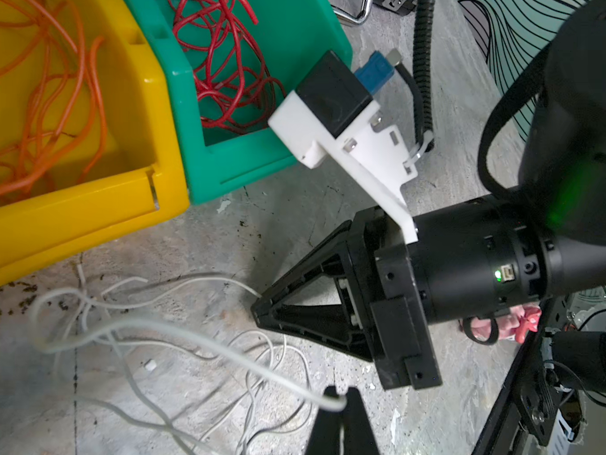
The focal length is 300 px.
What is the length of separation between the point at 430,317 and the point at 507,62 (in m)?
0.595

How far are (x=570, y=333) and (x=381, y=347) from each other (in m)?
0.356

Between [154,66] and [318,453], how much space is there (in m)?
0.140

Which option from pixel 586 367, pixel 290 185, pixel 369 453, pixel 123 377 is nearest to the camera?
pixel 369 453

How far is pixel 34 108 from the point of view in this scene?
0.174 m

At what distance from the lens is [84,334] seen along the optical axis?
0.162 m

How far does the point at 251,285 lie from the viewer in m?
0.208

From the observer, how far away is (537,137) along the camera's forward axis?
0.327ft

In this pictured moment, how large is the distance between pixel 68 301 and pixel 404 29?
0.432 meters

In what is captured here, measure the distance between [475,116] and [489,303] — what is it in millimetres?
386

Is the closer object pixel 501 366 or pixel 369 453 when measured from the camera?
pixel 369 453

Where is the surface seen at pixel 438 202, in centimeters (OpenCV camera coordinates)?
(15.6, -2.7, 33.2)

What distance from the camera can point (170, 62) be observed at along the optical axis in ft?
0.435

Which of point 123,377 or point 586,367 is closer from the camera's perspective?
point 123,377

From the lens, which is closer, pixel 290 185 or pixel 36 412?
pixel 36 412

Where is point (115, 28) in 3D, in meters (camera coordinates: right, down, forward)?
(-0.073, -0.073, 0.128)

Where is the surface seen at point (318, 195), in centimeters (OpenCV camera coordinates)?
(1.4, -2.4, 25.2)

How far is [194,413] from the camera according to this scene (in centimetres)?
17.6

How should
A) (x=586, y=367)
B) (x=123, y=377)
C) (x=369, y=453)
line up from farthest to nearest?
(x=586, y=367) → (x=123, y=377) → (x=369, y=453)

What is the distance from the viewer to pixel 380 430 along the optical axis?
0.742 feet

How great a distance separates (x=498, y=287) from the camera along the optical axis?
131 mm

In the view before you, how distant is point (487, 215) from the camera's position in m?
0.137

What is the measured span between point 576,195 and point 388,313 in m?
0.077
